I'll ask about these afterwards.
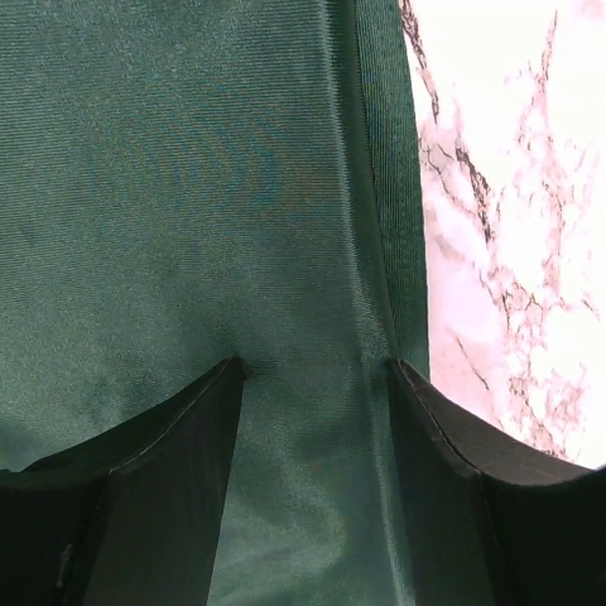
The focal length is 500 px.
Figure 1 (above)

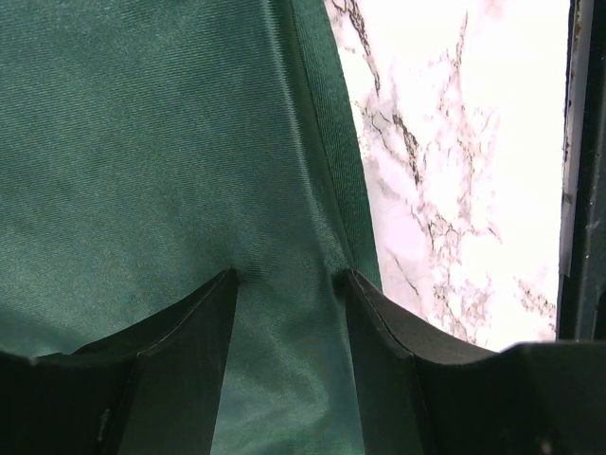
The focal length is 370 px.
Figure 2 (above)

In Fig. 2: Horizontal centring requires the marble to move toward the left.
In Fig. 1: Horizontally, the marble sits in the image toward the right.
